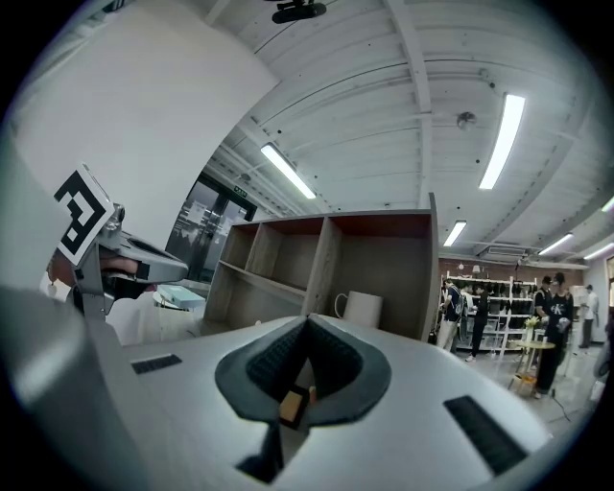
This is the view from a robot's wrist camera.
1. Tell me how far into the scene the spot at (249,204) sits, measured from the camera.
about 12.3 ft
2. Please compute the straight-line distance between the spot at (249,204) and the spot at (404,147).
about 12.1 ft
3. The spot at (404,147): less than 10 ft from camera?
yes
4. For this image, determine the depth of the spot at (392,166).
about 6.0 ft
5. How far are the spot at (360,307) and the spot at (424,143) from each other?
about 6.2 ft
